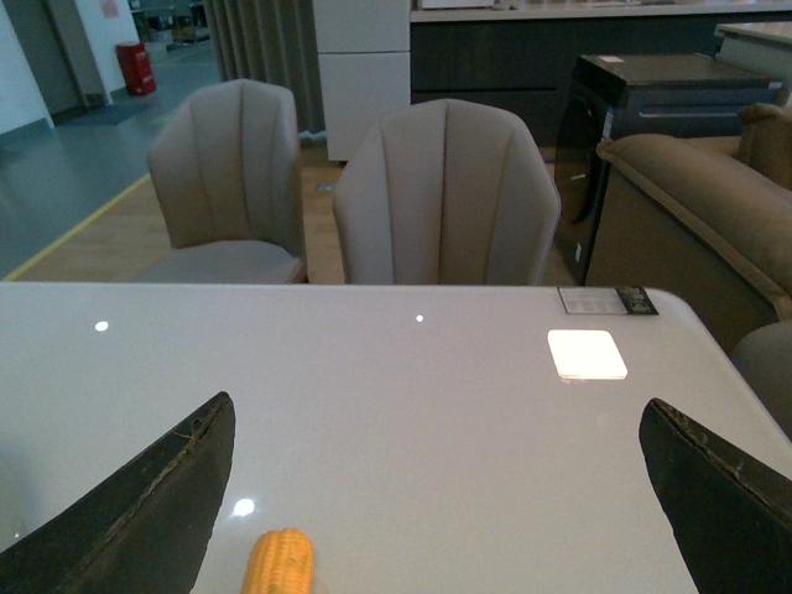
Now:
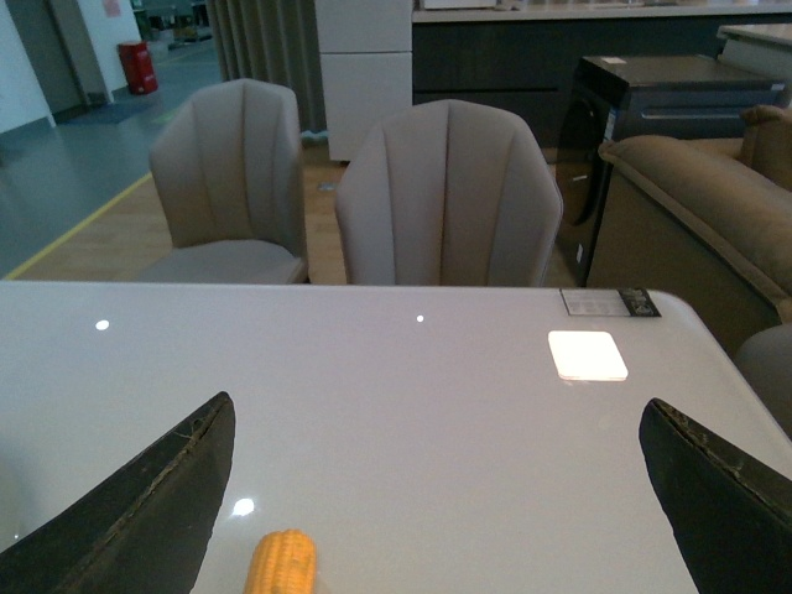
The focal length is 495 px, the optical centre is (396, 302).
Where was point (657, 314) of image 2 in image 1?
[655, 313]
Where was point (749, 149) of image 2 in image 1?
[746, 147]
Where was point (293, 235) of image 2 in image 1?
[292, 235]
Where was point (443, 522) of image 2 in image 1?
[441, 521]
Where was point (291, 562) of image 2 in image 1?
[288, 560]
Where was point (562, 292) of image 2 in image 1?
[560, 291]
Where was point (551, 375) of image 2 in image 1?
[550, 374]
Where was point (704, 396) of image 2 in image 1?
[702, 394]
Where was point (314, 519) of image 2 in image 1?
[313, 518]
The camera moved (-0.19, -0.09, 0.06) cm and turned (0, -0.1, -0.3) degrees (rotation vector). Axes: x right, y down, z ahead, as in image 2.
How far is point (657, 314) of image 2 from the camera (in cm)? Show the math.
Match in image 1: (655, 313)
Lens distortion: small
With the camera's turn undone = (655, 313) rotated by (0, 0.1, 0.3) degrees = (656, 314)
Parallax in x = 656 - 657 = -1 px, too small to triangulate
Estimated depth: about 72.9 cm
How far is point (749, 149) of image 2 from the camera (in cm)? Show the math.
Match in image 1: (746, 147)
Lens distortion: small
With the camera's turn undone = (746, 147) rotated by (0, 0.1, 0.3) degrees = (748, 149)
Parallax in x = 748 - 749 = -1 px, too small to triangulate
Estimated depth: about 149.2 cm
